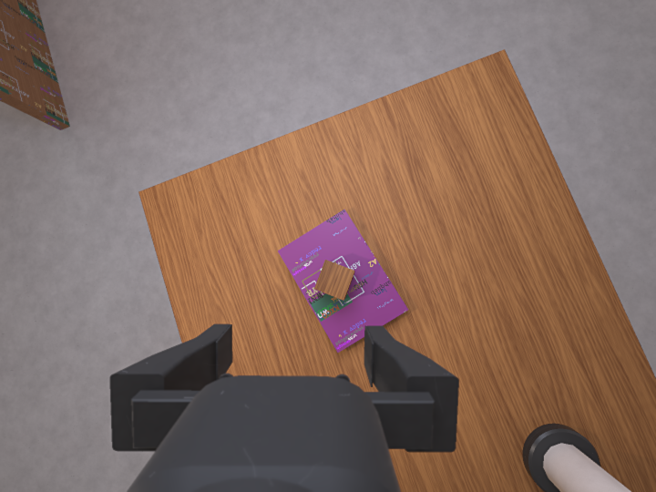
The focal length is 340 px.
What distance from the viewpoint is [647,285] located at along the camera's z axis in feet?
4.111

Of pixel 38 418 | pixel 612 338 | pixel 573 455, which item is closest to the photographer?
pixel 573 455

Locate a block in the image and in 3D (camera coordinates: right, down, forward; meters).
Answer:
(334, 280), at (0.009, 0.046, 0.457)

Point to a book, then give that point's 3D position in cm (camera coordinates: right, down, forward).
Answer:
[363, 291], at (5.3, 6.6, 49.4)

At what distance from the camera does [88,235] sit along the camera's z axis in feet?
4.916

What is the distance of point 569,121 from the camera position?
1.337 m

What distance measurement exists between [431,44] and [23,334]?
7.118 ft

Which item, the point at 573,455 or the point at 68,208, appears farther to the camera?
the point at 68,208

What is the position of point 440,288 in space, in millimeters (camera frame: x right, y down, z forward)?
(167, 63, 500)

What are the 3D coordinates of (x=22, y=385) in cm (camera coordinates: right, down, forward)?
(-132.5, 60.6, 146.2)

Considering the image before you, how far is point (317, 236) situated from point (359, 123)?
194 millimetres

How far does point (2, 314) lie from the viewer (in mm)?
1504

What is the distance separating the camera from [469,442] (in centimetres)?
47.6

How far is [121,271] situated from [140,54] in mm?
1004

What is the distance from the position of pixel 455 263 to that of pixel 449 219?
6.7 centimetres

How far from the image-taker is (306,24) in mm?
1490

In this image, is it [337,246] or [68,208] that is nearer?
[337,246]

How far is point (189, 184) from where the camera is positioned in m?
0.555

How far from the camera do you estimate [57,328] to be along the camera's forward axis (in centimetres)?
147.1
